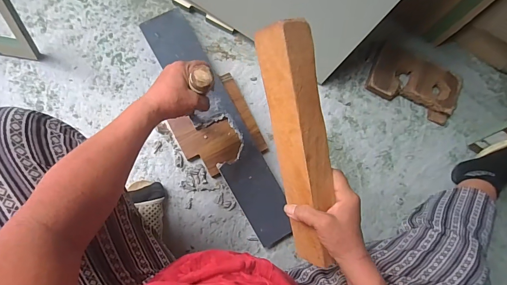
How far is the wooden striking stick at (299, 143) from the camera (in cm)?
40.7
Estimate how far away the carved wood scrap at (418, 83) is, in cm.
76.8
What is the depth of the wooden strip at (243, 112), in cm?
70.0
